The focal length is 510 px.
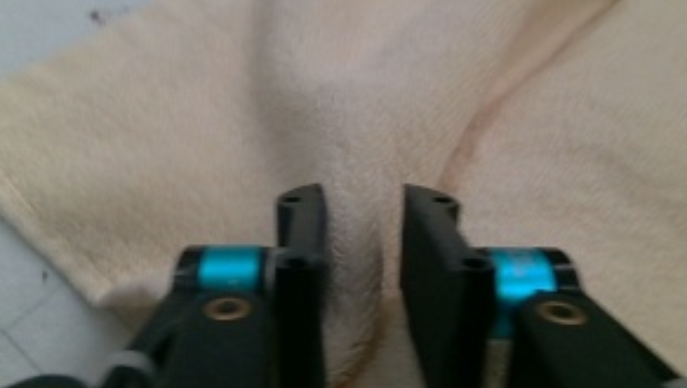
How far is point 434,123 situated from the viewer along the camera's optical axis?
0.449 ft

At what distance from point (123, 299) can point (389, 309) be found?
2.19 inches

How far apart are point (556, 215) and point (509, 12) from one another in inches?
3.29

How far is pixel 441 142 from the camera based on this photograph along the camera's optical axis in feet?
0.447

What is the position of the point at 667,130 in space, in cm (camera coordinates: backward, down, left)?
(-15.1, -1.8, -9.2)

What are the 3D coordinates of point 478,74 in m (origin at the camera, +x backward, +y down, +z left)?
(-0.159, -0.037, -0.041)

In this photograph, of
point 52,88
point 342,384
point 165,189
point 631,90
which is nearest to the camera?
point 342,384

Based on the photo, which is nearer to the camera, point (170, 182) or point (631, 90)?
point (170, 182)

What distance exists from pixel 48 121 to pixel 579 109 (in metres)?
0.155

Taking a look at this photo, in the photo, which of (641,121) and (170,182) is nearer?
(170,182)

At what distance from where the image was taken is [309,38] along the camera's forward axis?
16.8 cm

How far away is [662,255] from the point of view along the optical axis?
119 millimetres

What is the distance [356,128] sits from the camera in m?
0.124

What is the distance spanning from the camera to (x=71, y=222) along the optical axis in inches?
4.91

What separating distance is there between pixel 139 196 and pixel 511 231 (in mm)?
91

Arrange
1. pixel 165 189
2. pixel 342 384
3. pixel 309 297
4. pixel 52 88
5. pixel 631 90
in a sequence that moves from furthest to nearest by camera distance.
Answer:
pixel 631 90, pixel 52 88, pixel 165 189, pixel 342 384, pixel 309 297

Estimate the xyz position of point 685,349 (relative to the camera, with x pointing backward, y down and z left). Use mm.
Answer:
(-105, 31, -68)

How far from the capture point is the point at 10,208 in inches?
4.87

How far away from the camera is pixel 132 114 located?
14.6 centimetres

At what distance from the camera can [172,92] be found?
154 mm

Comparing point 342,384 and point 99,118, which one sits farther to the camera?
point 99,118

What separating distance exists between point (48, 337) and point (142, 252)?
0.096 feet

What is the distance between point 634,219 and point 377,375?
0.074 metres
